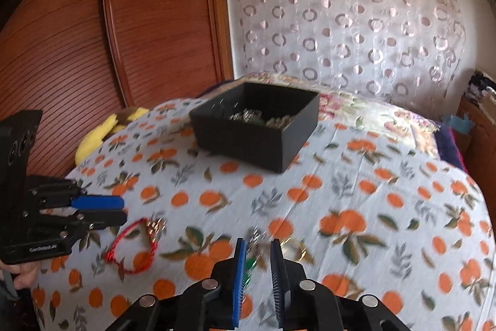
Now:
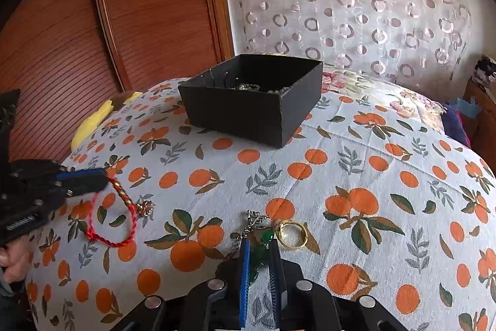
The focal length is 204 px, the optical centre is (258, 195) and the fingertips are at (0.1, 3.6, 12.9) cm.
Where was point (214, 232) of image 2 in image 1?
[224, 247]
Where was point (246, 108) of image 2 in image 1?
[251, 138]
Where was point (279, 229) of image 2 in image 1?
[280, 245]
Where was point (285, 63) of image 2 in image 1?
[286, 93]
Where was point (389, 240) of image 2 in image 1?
[375, 254]
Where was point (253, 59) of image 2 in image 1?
[256, 89]
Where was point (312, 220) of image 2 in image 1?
[308, 237]
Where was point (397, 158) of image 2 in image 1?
[385, 181]
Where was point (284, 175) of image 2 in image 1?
[284, 198]
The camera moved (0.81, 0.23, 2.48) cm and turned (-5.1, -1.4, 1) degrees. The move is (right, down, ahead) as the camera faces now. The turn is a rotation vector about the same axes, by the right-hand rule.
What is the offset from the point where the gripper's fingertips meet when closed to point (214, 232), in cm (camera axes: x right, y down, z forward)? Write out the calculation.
Same point in image 1: (224, 247)
Lens distortion: small
With the camera's turn undone = (224, 247) rotated by (5.1, 1.4, -1) degrees = (230, 228)
Disparity in x = 230 − 214 = 16 px
Pixels from centre = 230 − 258 = -28 px
Depth = (focal length × move right − pixels from centre × move ahead) ÷ disparity = (204 × 0.81 − (-28) × 2.48) ÷ 16 = (165.24 − (-69.44)) ÷ 16 = 234.68 ÷ 16 = 14.7 cm
Right of the camera = (x − centre x) × depth ÷ focal length = (214 − 258) × 14.7 ÷ 204 = -3.2 cm
Down from the camera = (y − centre y) × depth ÷ focal length = (232 − 195) × 14.7 ÷ 204 = 2.7 cm
Offset = (right, down, depth) − fingertips = (-3.2, 2.7, 14.7) − (0.1, 3.6, 12.9) = (-3.3, -0.9, 1.8) cm
Is that point where the fingertips would close? no
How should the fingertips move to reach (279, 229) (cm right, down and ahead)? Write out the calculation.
Same point in image 1: (280, 245)
Lens distortion: small
With the camera's turn undone = (280, 245) rotated by (5.1, 1.4, -1) degrees = (285, 226)
Disparity in x = 285 − 279 = 6 px, too small to triangulate
Depth by eye ≈ 14.0 cm
Right of the camera = (x − centre x) × depth ÷ focal length = (279 − 258) × 14.0 ÷ 204 = 1.4 cm
Down from the camera = (y − centre y) × depth ÷ focal length = (229 − 195) × 14.0 ÷ 204 = 2.3 cm
Offset = (right, down, depth) − fingertips = (1.4, 2.3, 14.0) − (0.1, 3.6, 12.9) = (1.3, -1.3, 1.1) cm
Is that point where the fingertips would close? maybe
